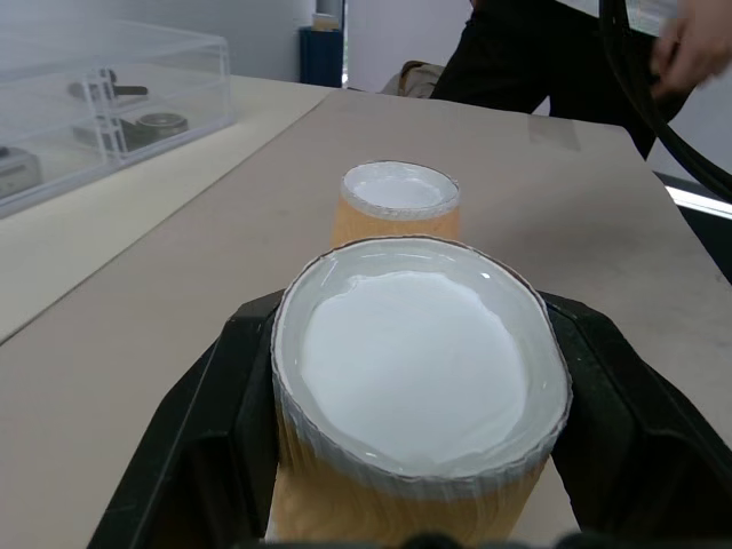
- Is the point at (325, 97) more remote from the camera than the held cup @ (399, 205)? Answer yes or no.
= yes
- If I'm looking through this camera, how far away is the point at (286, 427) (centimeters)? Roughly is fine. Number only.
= 7
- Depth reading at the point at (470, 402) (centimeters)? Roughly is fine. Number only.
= 7
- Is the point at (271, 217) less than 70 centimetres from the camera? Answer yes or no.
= yes
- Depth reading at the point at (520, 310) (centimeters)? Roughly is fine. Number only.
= 8
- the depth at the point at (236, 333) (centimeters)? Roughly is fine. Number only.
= 7
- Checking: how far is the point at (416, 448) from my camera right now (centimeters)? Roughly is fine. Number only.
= 6
